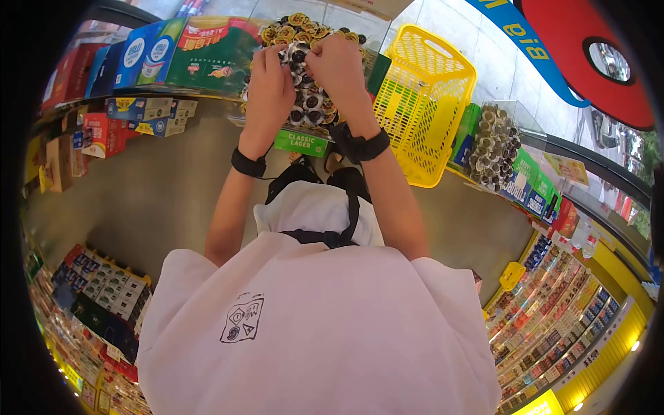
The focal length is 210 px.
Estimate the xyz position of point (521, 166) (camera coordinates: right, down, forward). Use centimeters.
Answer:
(73.9, -20.6, 63.6)

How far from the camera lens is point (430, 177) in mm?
650

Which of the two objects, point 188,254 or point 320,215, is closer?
point 188,254

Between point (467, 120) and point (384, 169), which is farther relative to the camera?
point (467, 120)

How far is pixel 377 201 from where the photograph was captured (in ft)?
1.100

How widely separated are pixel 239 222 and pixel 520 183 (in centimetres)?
100.7

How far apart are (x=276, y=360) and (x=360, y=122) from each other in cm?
28.0

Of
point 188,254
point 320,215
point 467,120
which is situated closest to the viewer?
point 188,254

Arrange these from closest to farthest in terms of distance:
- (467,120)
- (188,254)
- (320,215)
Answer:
1. (188,254)
2. (320,215)
3. (467,120)

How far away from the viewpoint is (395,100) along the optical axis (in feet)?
2.321

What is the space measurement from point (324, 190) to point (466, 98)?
0.535 meters

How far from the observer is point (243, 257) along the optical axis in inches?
10.19

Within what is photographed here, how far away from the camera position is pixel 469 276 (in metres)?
0.315

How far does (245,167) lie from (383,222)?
24.2 cm

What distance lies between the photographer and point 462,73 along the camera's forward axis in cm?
52.1

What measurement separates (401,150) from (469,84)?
38.6 centimetres

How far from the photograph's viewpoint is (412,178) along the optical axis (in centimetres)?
67.3

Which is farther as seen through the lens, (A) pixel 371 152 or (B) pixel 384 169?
(B) pixel 384 169

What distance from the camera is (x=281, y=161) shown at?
1.321m

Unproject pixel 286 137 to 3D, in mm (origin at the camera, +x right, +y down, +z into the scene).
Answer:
(-309, -421, 1067)

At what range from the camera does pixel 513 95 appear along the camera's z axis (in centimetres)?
125.0

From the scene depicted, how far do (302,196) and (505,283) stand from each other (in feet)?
9.631

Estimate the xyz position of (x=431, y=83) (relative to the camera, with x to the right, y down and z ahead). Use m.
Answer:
(0.344, -0.517, 0.663)
